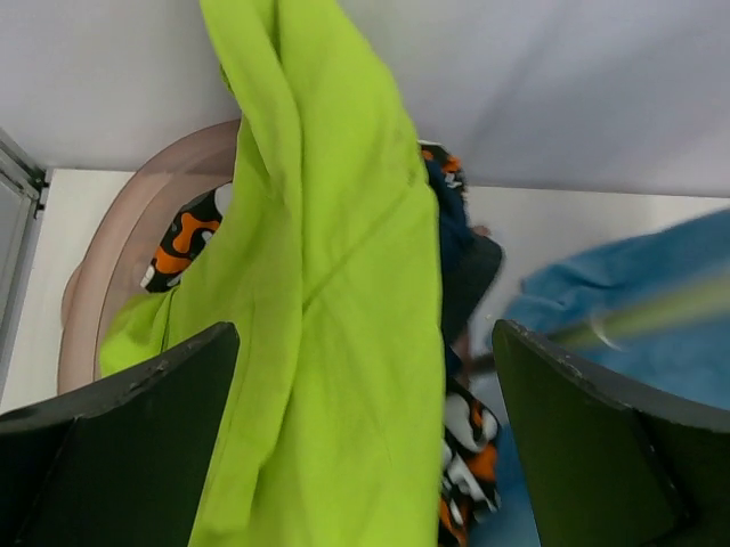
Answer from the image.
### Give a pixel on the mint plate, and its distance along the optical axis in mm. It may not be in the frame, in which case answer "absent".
absent

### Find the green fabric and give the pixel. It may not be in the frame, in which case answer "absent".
331,342

